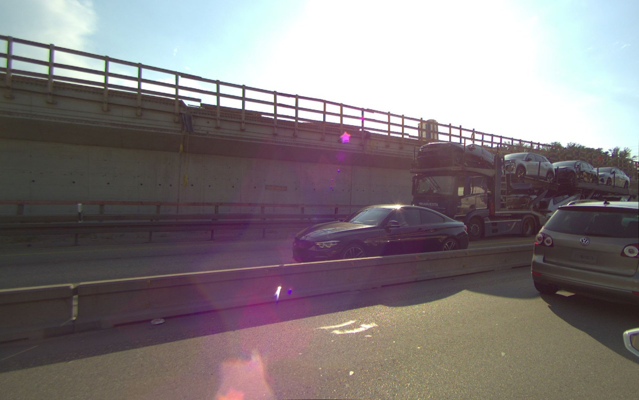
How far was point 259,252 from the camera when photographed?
8.83 meters

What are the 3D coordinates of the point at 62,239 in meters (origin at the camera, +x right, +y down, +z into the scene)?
(-8.45, 1.17, 10.68)

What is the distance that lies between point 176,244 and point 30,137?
7.60 metres

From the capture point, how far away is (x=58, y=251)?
8.42m

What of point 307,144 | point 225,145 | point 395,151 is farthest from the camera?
point 395,151

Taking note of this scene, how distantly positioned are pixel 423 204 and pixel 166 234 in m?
10.3

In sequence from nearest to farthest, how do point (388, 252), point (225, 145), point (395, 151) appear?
point (388, 252), point (225, 145), point (395, 151)

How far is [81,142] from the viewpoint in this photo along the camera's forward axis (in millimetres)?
12991

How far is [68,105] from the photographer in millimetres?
11888

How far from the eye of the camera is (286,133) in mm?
16295

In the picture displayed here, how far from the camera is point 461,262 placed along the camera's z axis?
22.7 feet

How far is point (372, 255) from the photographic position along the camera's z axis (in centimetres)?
571

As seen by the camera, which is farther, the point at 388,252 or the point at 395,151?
the point at 395,151

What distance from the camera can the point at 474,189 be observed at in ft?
43.4

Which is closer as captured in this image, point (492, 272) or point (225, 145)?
point (492, 272)

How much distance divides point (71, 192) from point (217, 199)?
5611 millimetres

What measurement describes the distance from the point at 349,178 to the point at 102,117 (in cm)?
1239

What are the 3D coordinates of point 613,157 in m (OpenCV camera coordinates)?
(32.00, -4.69, 35.91)

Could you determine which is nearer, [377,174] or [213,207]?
[213,207]

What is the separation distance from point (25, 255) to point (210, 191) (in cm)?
814

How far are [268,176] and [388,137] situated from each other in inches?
306

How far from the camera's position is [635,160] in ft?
128

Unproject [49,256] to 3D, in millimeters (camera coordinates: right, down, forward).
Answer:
(-6396, 1222, 7691)
